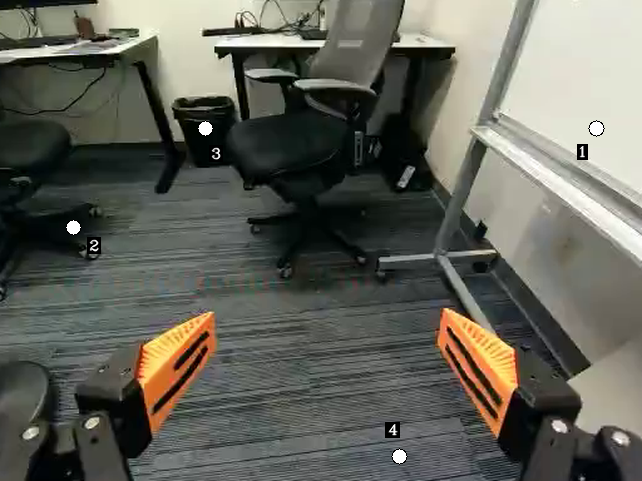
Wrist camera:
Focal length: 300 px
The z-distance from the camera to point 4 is 0.80 metres.
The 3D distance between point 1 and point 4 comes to 0.92 metres.
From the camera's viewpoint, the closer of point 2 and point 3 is point 2.
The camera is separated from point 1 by 0.60 metres.
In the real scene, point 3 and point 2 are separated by 0.98 metres, point to point.
